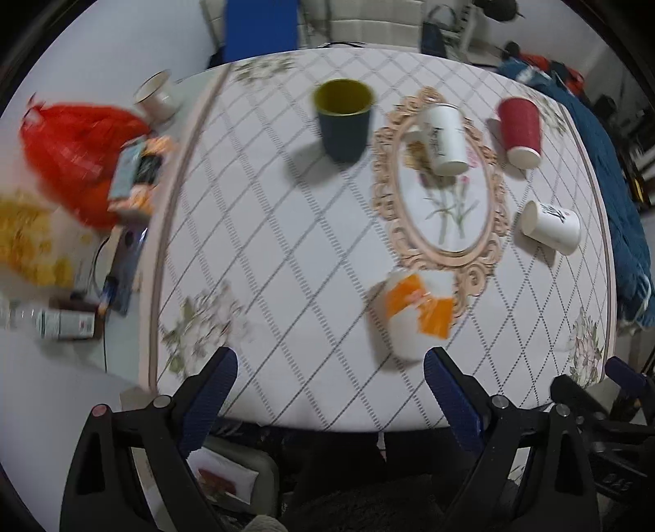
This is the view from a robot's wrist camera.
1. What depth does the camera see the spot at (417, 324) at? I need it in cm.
Approximately 22.9 cm.
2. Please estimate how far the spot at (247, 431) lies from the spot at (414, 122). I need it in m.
Approximately 1.032 m.
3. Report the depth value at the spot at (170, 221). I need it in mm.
Maybe 340 mm.
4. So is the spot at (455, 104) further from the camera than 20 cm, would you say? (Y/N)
Y
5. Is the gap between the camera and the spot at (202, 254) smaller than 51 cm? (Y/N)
Y
